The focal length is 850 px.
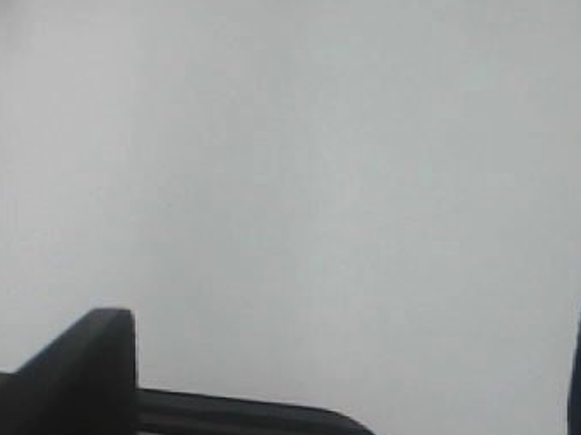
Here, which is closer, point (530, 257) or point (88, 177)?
point (530, 257)

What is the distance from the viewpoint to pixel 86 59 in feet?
1.401

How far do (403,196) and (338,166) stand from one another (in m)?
0.033

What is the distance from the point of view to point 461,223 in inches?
14.71

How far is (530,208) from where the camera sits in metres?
0.364

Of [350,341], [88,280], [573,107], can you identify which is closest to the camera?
[573,107]

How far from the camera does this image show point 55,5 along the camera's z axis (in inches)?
16.97

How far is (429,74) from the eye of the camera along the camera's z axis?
37.4 cm

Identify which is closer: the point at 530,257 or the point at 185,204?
the point at 530,257

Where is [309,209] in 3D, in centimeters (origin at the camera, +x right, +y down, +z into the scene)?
(0.9, -0.4, 39.5)

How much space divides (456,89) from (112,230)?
0.180 m

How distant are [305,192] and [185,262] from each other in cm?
6.9

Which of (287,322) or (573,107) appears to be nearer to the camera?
(573,107)

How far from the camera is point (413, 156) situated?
14.90 inches

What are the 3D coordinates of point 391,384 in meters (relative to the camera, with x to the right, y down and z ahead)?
(0.045, 0.074, 0.388)

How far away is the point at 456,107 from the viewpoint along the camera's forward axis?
37.1 centimetres

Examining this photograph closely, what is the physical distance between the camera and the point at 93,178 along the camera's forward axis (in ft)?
1.409

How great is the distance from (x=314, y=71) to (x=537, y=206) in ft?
0.385

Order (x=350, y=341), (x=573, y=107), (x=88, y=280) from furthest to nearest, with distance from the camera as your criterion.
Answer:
(x=88, y=280) > (x=350, y=341) > (x=573, y=107)

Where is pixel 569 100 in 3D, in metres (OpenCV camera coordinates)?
(0.119, -0.050, 0.356)

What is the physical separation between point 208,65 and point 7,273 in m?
0.148

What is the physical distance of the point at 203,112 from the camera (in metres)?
0.409

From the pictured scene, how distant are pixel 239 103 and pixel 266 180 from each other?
3.9 cm
